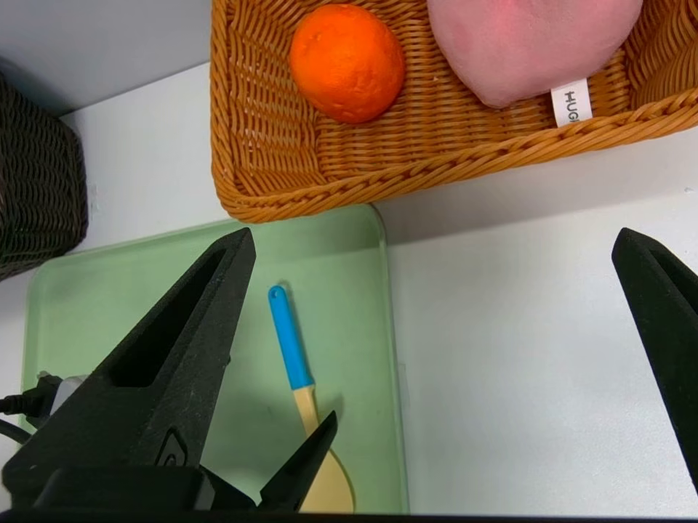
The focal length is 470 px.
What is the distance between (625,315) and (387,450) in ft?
0.584

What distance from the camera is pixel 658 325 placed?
0.299ft

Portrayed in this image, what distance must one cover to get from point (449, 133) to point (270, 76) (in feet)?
0.461

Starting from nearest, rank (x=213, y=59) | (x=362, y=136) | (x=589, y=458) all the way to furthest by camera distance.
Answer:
(x=589, y=458)
(x=213, y=59)
(x=362, y=136)

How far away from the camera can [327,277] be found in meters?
0.363

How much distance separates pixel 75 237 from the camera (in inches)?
19.09

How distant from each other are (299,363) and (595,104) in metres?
0.266

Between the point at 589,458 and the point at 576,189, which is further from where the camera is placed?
the point at 576,189

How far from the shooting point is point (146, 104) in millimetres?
491

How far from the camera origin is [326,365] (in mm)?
351

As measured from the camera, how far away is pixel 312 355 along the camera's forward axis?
35.8cm

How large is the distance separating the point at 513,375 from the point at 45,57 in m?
0.482

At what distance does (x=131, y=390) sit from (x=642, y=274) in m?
0.102

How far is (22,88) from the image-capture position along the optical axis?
0.491 metres

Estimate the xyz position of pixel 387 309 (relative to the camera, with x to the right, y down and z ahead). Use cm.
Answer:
(2.8, 3.4, 33.5)

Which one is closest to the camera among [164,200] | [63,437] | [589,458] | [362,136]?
[63,437]

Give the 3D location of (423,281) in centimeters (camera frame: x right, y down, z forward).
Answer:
(5.4, 1.4, 33.2)

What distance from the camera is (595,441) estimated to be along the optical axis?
0.874 feet

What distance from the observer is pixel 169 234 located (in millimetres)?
431

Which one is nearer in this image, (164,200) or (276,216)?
(276,216)

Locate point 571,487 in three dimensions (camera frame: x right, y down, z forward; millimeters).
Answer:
(132, 135, 268)

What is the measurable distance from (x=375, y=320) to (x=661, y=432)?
19.0 centimetres
